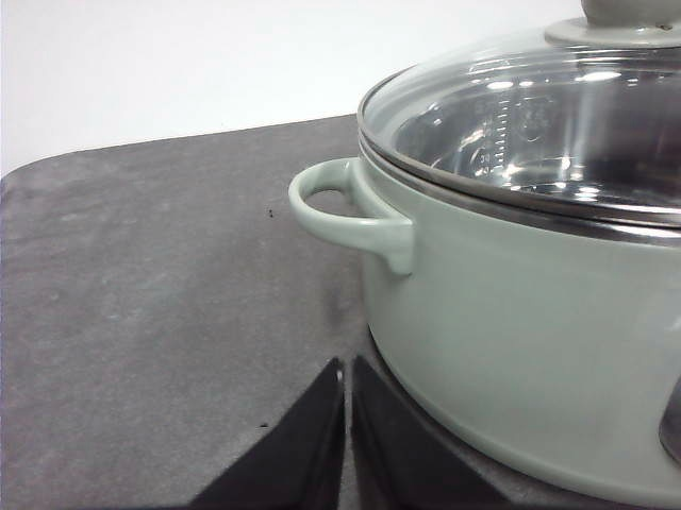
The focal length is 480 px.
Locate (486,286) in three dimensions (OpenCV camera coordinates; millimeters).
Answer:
(45, 11, 164)

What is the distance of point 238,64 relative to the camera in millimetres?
673

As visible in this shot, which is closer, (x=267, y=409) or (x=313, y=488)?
(x=313, y=488)

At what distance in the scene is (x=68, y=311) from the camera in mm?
369

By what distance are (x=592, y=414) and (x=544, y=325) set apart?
38mm

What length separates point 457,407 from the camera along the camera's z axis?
8.31 inches

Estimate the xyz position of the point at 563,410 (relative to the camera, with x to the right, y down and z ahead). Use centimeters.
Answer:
(7.3, 5.5, 17.0)

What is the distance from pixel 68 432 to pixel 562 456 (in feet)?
0.834

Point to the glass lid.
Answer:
(532, 118)

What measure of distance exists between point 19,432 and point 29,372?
54mm

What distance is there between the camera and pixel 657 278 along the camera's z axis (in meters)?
0.132

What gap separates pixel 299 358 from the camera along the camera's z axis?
0.988ft

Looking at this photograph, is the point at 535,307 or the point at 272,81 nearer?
the point at 535,307

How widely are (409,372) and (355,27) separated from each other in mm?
580

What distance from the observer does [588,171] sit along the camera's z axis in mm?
341

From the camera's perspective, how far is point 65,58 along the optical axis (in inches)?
24.98

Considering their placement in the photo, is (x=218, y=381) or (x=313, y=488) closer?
(x=313, y=488)

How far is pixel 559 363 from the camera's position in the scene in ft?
0.528
